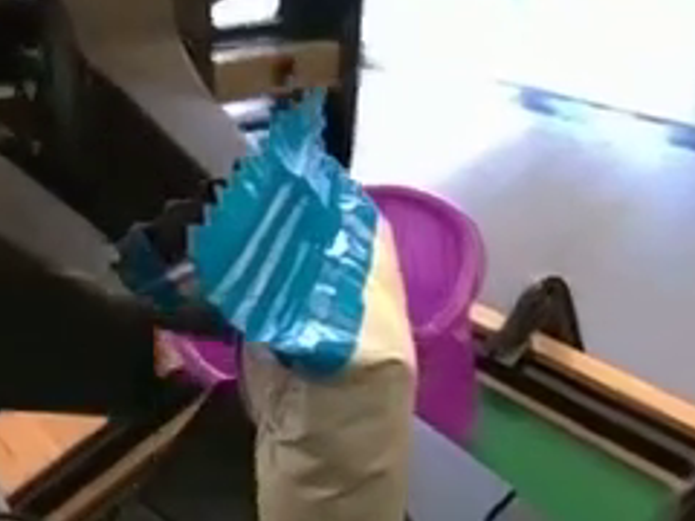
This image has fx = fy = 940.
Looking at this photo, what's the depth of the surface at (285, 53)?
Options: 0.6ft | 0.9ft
0.6ft
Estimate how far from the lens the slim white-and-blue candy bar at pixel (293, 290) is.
0.2ft.
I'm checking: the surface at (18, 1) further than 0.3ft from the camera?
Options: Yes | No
Yes
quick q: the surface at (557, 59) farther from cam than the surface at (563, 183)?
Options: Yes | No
Yes
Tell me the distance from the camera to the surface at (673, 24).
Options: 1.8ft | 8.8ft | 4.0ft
8.8ft
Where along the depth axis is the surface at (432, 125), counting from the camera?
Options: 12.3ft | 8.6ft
8.6ft
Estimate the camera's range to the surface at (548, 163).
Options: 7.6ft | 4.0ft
7.6ft
